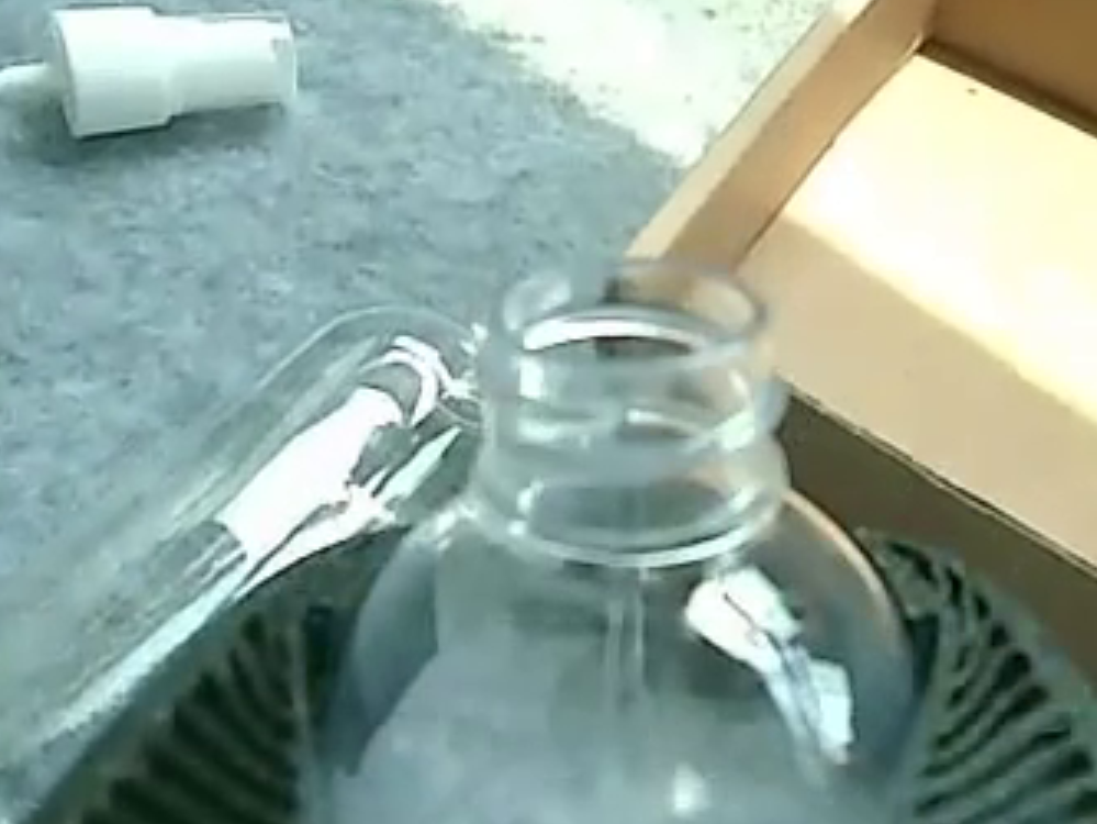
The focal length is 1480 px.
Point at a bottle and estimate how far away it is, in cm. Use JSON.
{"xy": [624, 697], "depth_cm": 10.2}
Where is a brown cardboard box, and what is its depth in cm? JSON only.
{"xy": [1012, 192], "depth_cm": 31.3}
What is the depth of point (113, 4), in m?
0.300
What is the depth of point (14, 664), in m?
0.205
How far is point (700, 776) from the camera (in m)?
0.102
